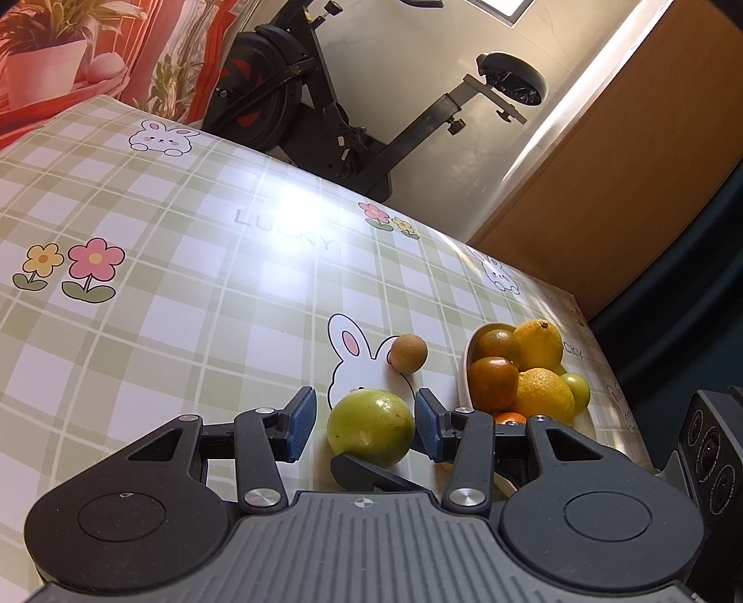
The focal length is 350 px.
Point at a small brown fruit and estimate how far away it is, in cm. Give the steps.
Pixel: (407, 354)
Edges: (399, 372), (417, 336)
Apparent size = √((417 - 399)² + (372 - 336)²) = 40 px
Physical size ≈ 2.8 cm
Distance from the camera = focal length · physical size / apparent size = 350 · 2.8 / 40 = 24.5 cm
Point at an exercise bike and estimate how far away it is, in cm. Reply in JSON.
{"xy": [296, 92], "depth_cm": 86.5}
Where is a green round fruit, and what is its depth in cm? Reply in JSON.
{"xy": [370, 429], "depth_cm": 14.5}
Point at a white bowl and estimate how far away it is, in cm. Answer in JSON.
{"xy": [464, 371], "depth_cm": 23.6}
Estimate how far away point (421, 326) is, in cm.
28.9
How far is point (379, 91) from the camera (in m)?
1.06
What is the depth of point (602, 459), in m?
0.06
